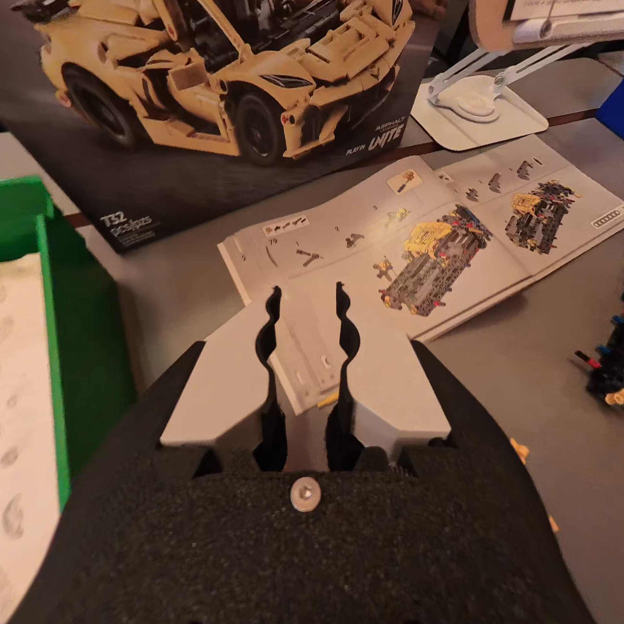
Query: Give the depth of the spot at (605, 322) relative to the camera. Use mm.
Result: Roughly 283 millimeters.
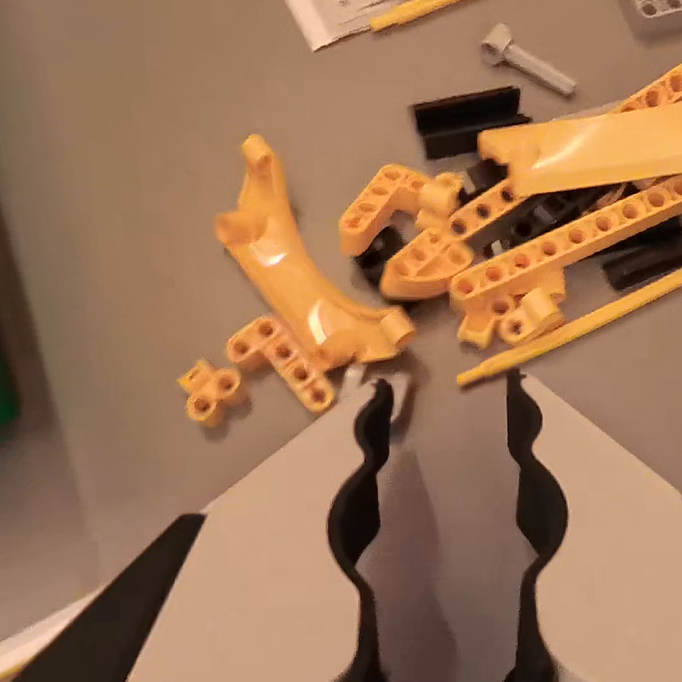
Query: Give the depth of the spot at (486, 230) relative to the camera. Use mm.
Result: Roughly 188 millimeters.
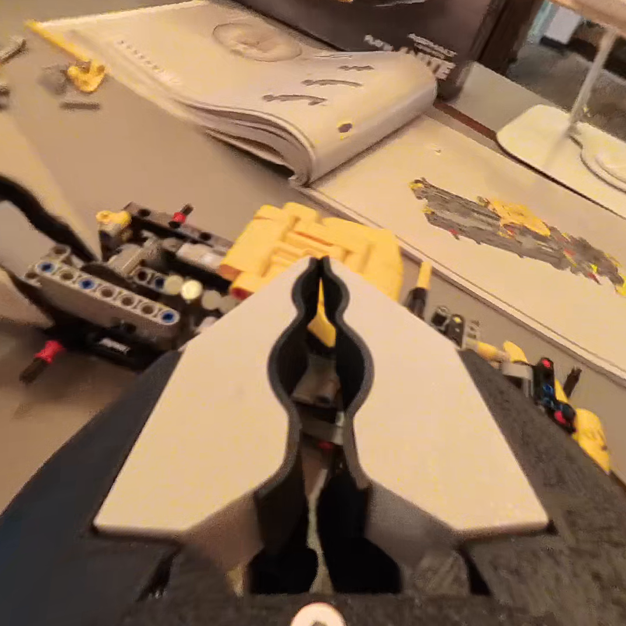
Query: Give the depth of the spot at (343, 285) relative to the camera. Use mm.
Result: Roughly 117 millimeters.
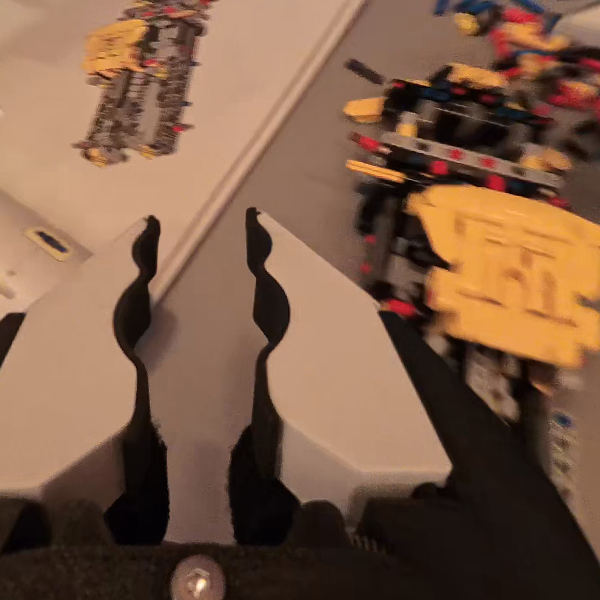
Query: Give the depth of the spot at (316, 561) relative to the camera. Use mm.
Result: Roughly 56 millimeters.
